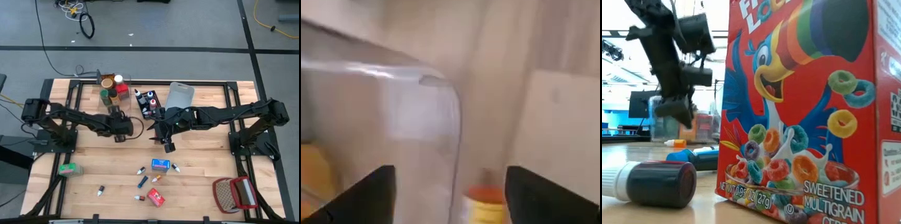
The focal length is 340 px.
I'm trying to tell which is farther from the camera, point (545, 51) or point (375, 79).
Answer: Point (375, 79)
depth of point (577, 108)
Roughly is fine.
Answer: ~14 cm
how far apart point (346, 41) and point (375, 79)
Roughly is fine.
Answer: ~4 cm
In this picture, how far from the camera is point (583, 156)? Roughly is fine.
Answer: ~14 cm
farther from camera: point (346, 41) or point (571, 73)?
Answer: Point (346, 41)
